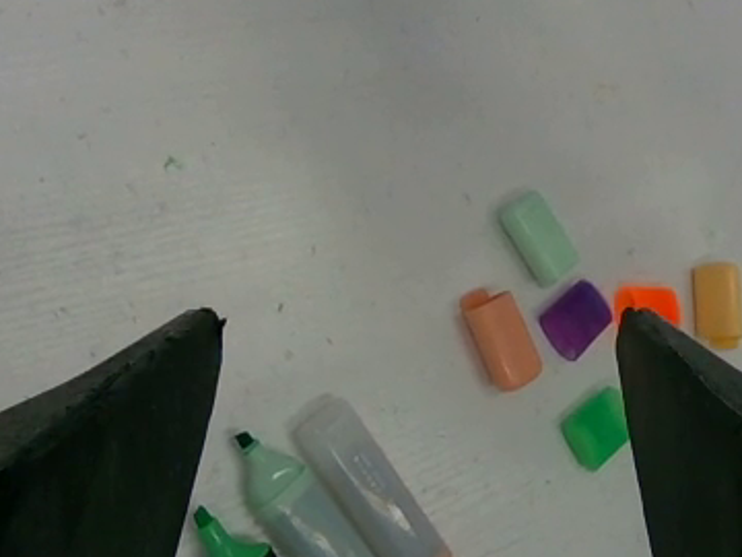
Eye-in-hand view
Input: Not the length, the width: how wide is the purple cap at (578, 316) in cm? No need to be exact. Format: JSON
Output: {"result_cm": 3}
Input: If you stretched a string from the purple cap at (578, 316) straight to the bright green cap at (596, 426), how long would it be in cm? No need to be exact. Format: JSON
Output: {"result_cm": 5}
